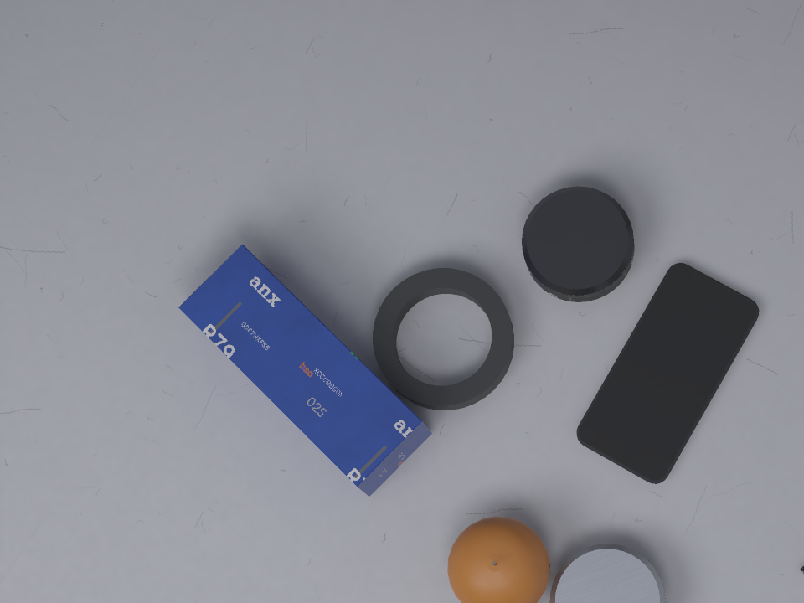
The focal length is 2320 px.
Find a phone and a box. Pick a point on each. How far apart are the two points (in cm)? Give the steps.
Phone: pixel (667, 373), depth: about 175.6 cm
Box: pixel (306, 370), depth: about 172.7 cm
Gap in the image plane: about 27.3 cm
Depth gap = 175.6 - 172.7 = 2.9 cm
Total distance = sqrt(gap in the image plane^2 + depth gap^2) = sqrt(27.3^2 + 2.9^2) = 27.5 cm
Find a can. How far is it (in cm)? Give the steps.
Pixel: (578, 244)
Opposite edges: (578, 187), (578, 301)
Span in the image = 301 - 187 = 114 px
Physical span: about 8.8 cm
Depth = focal length * physical span / span in the image = 2320 * 8.8 / 114 = 179.1 cm
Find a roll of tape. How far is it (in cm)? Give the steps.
Pixel: (422, 291)
Opposite edges: (411, 275), (475, 403)
Span in the image = sqrt((475 - 411)^2 + (403 - 275)^2) = 143 px
Physical span: about 11.0 cm
Depth = focal length * physical span / span in the image = 2320 * 11.0 / 143 = 178.5 cm
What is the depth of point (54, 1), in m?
1.88
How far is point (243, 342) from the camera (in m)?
1.74
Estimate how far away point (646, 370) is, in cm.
175.8
